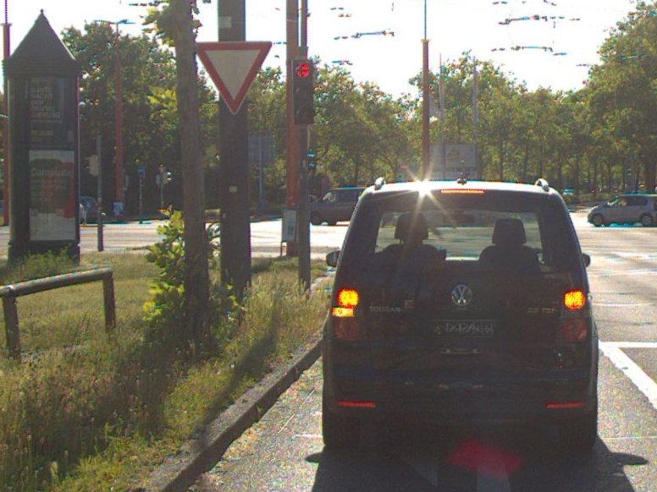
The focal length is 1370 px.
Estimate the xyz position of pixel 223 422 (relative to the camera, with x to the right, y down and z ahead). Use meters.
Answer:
(-0.65, 1.05, 8.69)

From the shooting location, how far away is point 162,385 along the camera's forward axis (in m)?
9.89

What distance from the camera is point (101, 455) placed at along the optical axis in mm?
7525

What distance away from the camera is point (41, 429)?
757 centimetres

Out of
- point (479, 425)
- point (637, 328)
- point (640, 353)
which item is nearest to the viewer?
point (479, 425)

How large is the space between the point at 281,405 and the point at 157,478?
3.41 metres

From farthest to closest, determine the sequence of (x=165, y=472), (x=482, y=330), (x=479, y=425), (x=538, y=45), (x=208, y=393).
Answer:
(x=538, y=45) > (x=208, y=393) > (x=479, y=425) > (x=482, y=330) > (x=165, y=472)

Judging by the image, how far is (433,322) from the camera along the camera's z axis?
26.4 ft

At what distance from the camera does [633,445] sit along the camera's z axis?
28.0 feet

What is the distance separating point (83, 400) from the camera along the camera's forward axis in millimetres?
8695

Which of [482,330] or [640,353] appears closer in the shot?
[482,330]

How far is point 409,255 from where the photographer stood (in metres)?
9.68

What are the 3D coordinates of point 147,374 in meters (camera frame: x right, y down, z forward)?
(-1.27, 0.87, 9.95)

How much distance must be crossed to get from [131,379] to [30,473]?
296 centimetres

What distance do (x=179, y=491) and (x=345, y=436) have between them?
163 centimetres

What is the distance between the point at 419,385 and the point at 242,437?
1484 mm

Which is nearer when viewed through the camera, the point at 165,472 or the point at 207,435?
the point at 165,472

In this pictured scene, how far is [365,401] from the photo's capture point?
26.5 ft

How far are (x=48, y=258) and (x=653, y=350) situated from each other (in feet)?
52.3

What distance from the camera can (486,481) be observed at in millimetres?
7533

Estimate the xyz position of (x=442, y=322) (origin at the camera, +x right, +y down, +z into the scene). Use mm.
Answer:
(669, 429, 8034)

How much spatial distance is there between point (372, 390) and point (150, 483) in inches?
64.7

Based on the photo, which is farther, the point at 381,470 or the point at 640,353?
the point at 640,353
